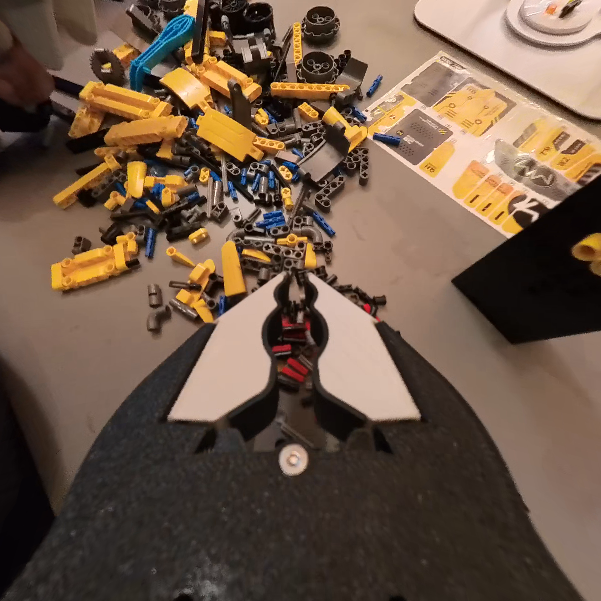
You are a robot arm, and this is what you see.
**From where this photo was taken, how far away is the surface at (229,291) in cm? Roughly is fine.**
~18 centimeters

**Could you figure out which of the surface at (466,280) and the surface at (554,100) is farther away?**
the surface at (554,100)

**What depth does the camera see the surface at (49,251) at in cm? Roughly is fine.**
~21 centimeters

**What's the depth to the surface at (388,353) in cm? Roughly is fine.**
~8 centimeters

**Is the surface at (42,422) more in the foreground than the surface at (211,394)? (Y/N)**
N

